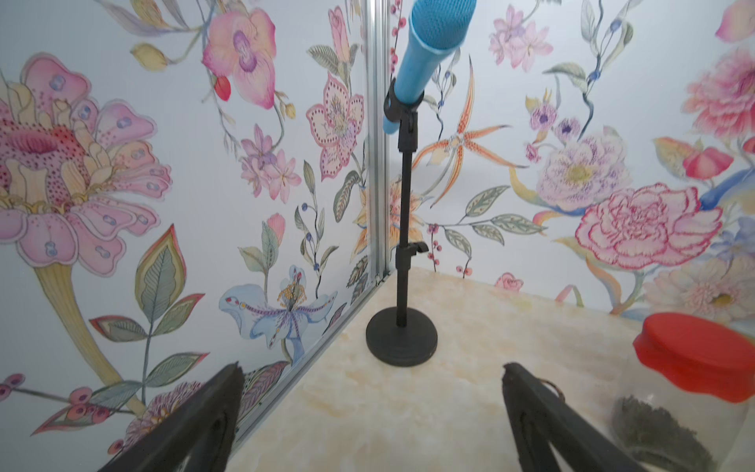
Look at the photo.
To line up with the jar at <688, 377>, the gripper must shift right.
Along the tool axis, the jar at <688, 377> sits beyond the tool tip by 7.7 centimeters.
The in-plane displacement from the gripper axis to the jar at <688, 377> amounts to 25.4 centimeters right and 10.8 centimeters down.
